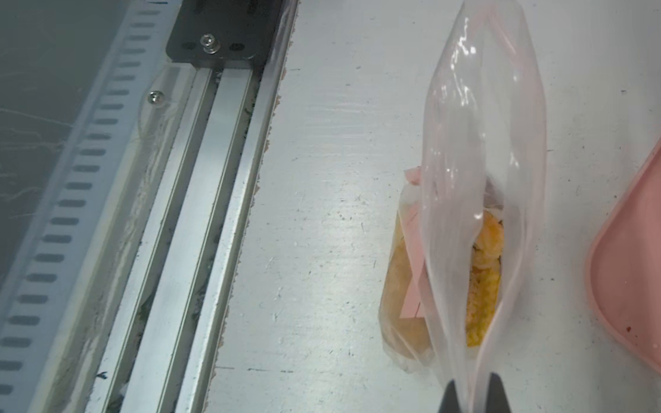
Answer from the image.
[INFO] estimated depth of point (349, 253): 24.8cm
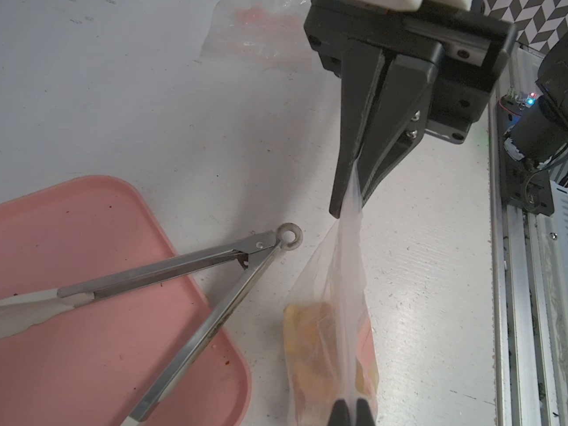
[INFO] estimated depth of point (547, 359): 24.0cm
